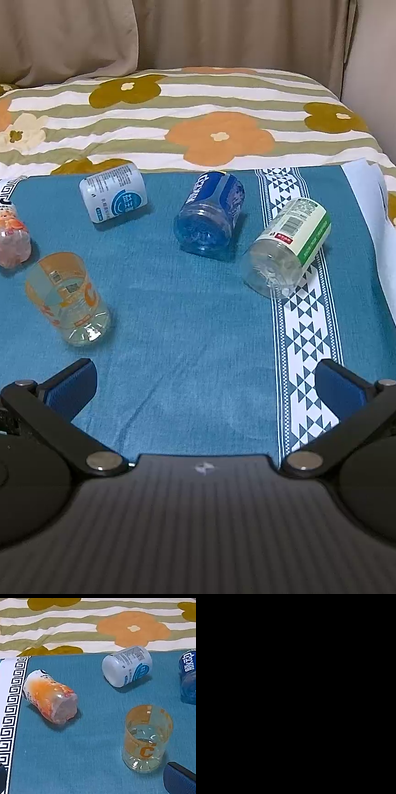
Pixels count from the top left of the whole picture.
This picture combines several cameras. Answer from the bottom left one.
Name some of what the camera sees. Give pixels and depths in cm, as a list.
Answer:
- teal tablecloth (83, 744): 36.4 cm

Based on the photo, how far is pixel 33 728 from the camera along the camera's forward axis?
383mm

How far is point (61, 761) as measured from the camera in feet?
1.124

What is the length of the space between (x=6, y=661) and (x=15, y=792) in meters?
0.304

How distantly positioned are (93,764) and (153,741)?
102 mm

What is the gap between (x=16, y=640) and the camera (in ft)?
3.026

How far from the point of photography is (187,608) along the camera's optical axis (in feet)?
3.627

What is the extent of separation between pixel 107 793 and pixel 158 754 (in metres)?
0.085

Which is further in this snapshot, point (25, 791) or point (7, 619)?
point (7, 619)

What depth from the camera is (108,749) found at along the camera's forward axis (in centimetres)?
35.9

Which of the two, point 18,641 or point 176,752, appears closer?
point 176,752

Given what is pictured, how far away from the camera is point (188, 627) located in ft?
3.174

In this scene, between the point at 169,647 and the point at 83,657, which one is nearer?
the point at 83,657

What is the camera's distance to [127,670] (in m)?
0.414

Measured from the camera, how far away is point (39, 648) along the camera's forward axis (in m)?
0.870

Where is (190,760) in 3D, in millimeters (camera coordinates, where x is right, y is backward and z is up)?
(141, -344, -96)

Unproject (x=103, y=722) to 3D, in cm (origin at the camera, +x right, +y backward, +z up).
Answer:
(0.9, -39.5, -4.2)

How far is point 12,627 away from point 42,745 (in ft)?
2.572
